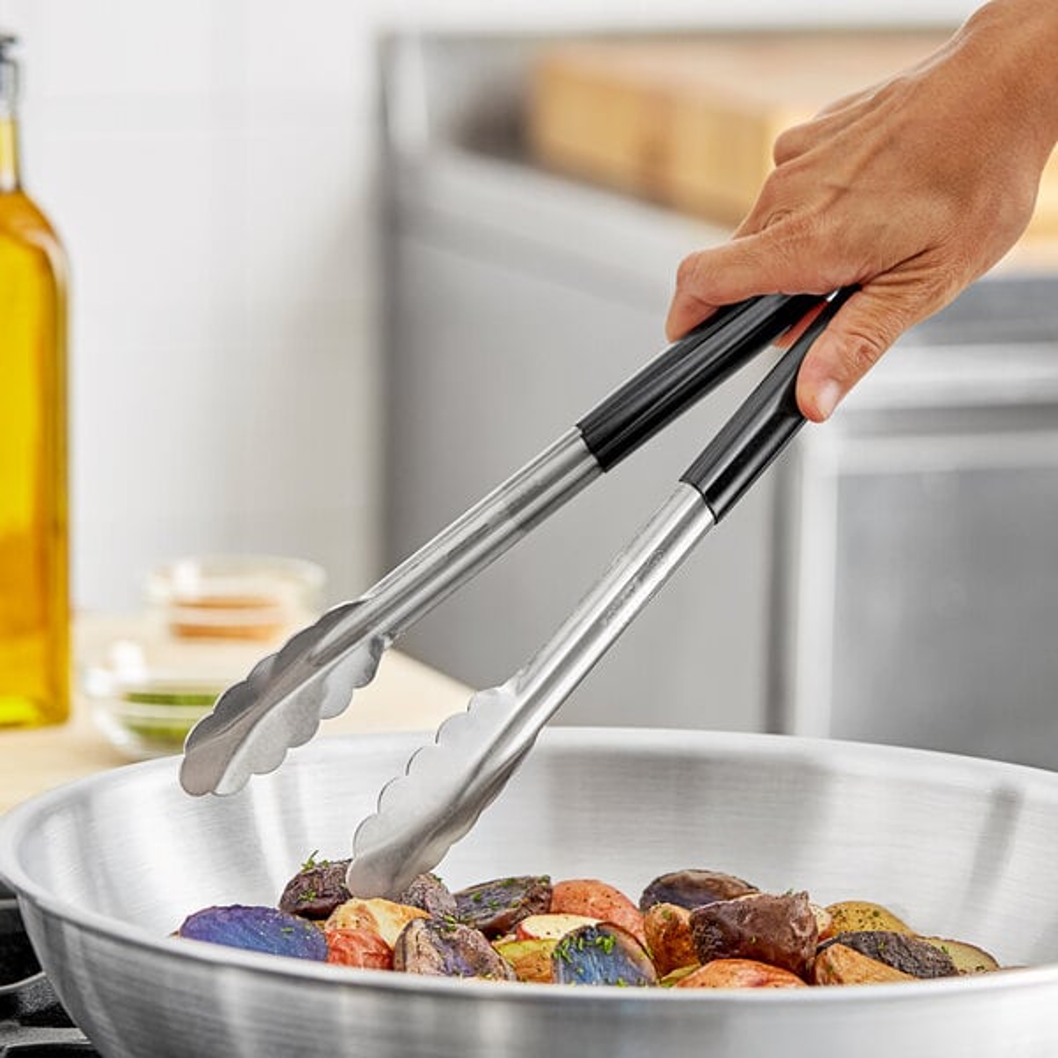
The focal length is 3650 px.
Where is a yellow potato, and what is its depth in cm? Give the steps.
Position in the image: (374, 917)
Opposite edges: (330, 916), (427, 917)
Size in pixels = √((427 − 330)² + (917 − 916)²) = 97 px
Actual size ≈ 3.4 cm
Depth = focal length × actual size / size in pixels = 3650 × 3.4 / 97 = 127.9 cm
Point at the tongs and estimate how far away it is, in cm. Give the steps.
Position in the image: (476, 543)
Opposite edges: (191, 792), (847, 290)
Size in pixels = √((847 − 191)² + (792 − 290)²) = 826 px
Actual size ≈ 29.9 cm
Depth = focal length × actual size / size in pixels = 3650 × 29.9 / 826 = 132.1 cm
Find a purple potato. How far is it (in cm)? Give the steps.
Position in the image: (256, 931)
Opposite edges: (184, 921), (325, 942)
Size in pixels = √((325 − 184)² + (942 − 921)²) = 143 px
Actual size ≈ 4.9 cm
Depth = focal length × actual size / size in pixels = 3650 × 4.9 / 143 = 125.1 cm
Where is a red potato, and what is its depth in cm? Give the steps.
Position in the image: (739, 976)
Opposite edges: (678, 981), (806, 984)
Size in pixels = √((806 − 678)² + (984 − 981)²) = 128 px
Actual size ≈ 4.3 cm
Depth = focal length × actual size / size in pixels = 3650 × 4.3 / 128 = 122.6 cm
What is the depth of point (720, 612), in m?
2.903
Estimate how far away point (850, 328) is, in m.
1.415
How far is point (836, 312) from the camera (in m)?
1.429
